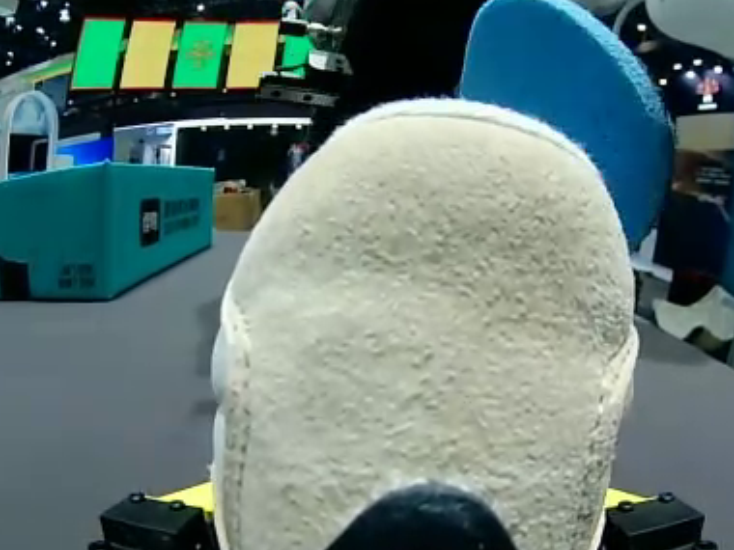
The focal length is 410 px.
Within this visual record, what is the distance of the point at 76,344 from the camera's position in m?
0.257

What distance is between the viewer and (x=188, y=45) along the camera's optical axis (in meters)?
4.393

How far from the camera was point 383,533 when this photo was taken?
1.61 inches

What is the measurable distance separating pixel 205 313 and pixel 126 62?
5.927 m

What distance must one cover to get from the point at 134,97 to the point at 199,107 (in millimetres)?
1081

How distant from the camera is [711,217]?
2577 mm

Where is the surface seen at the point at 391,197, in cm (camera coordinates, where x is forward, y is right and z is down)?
(5.1, 0.3, -1.0)

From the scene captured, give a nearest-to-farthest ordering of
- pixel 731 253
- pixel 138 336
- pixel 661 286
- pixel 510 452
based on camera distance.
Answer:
1. pixel 510 452
2. pixel 138 336
3. pixel 731 253
4. pixel 661 286

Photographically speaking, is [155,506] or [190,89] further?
[190,89]

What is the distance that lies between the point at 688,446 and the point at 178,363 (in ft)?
1.029

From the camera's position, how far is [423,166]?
51 mm

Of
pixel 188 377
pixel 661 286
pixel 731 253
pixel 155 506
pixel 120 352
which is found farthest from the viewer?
pixel 661 286

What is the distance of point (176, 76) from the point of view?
446.9 centimetres

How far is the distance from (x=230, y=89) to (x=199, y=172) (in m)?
4.714

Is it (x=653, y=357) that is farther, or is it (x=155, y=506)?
(x=653, y=357)

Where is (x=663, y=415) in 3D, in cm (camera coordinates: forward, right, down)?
(19.3, 18.2, 8.3)

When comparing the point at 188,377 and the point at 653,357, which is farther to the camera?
the point at 653,357

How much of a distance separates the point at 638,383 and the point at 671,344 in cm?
14.4

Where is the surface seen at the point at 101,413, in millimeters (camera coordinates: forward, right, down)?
(176, -145, 66)

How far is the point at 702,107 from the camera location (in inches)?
106.27

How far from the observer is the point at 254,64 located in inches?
174.45

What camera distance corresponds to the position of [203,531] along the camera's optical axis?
68 millimetres

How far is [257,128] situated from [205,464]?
481.7 cm
